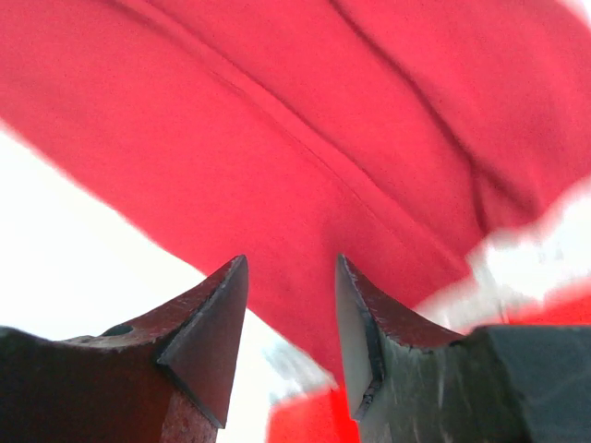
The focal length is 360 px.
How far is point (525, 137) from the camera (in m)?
0.23
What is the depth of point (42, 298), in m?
0.25
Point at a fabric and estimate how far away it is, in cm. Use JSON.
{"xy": [288, 134], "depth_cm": 22.1}
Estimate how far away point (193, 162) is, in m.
0.22
